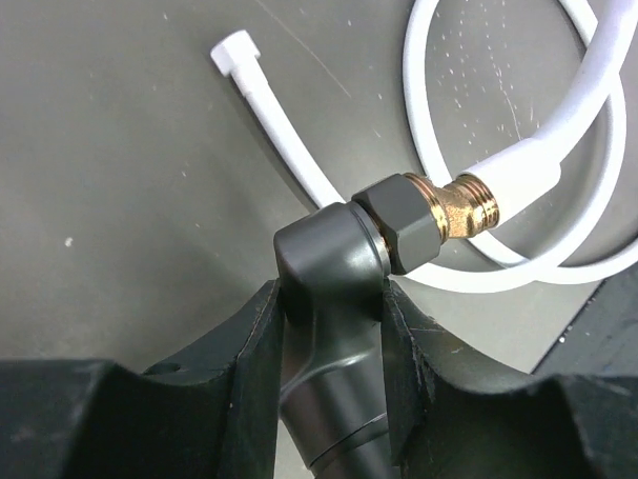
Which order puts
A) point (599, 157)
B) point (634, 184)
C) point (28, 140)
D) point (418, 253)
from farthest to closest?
point (634, 184) > point (599, 157) > point (28, 140) > point (418, 253)

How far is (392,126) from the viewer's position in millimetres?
268

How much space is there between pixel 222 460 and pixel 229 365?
0.016 m

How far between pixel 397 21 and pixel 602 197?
0.217m

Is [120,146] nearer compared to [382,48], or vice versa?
[120,146]

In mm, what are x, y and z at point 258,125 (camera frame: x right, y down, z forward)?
(-34, -64, 233)

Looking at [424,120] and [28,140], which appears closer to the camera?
[28,140]

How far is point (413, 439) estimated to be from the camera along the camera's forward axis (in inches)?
3.20

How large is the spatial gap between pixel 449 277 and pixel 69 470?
25.8 cm

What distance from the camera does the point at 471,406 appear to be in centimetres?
4.7

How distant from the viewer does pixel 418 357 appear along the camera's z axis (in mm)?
81

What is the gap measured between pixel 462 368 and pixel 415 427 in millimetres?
16

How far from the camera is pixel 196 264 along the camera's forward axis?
0.223m

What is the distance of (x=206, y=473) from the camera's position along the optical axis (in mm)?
65

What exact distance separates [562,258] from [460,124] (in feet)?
0.424

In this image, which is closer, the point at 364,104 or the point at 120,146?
the point at 120,146

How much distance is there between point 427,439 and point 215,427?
3.6 cm

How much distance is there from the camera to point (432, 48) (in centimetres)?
27.9

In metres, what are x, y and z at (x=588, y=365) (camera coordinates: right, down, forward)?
(0.238, 0.112, 0.353)

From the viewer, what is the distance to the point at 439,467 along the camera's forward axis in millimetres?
67

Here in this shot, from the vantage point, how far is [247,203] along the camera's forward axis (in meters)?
0.232

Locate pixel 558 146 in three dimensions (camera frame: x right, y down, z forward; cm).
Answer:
(8.0, -3.1, 13.4)

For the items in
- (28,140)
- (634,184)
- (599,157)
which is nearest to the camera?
(28,140)
